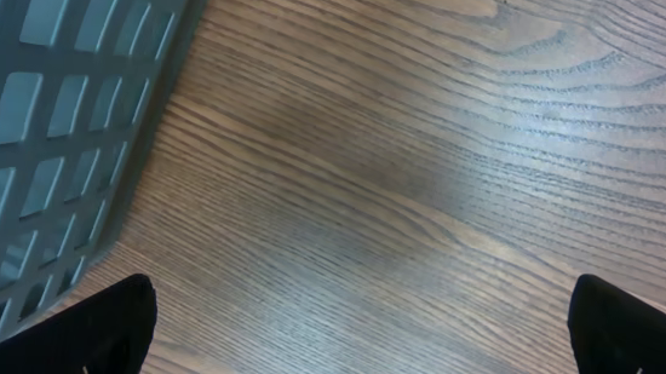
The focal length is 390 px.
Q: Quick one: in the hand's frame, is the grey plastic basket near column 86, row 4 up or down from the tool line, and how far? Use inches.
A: up by 2.4 inches
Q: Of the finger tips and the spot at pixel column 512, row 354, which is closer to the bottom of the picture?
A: the spot at pixel column 512, row 354
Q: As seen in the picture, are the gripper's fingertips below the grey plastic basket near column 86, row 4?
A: yes
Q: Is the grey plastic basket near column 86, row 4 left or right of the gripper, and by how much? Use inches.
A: left by 3.9 inches
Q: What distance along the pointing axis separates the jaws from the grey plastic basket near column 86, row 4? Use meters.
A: 0.083 meters
